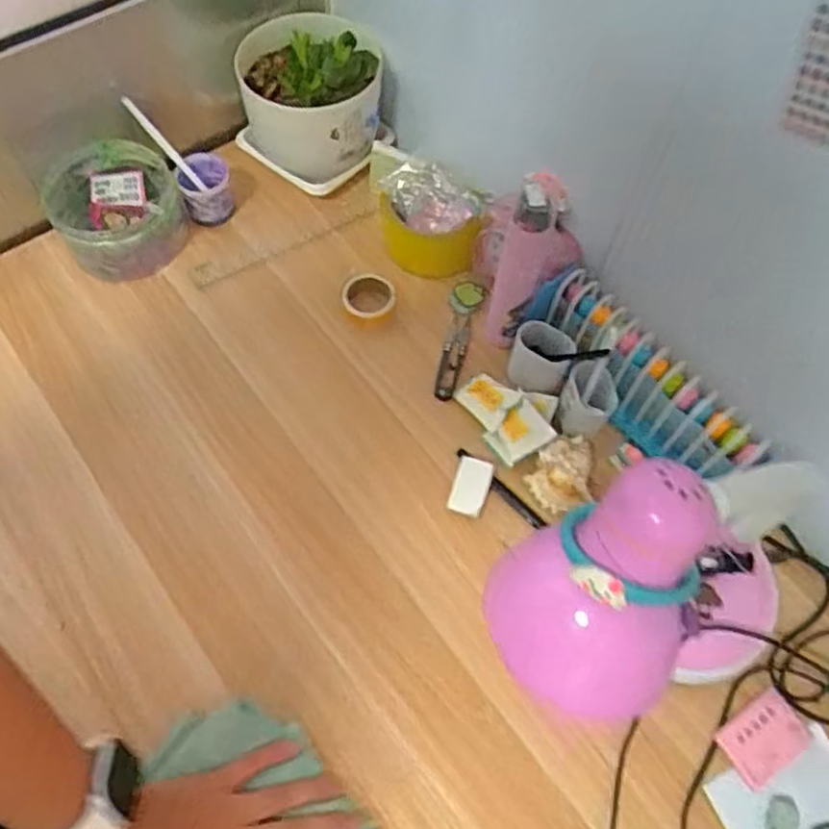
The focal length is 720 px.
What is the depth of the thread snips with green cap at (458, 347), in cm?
68.0
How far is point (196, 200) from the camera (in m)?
0.695
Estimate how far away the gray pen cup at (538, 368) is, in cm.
64.0
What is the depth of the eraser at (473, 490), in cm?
60.8
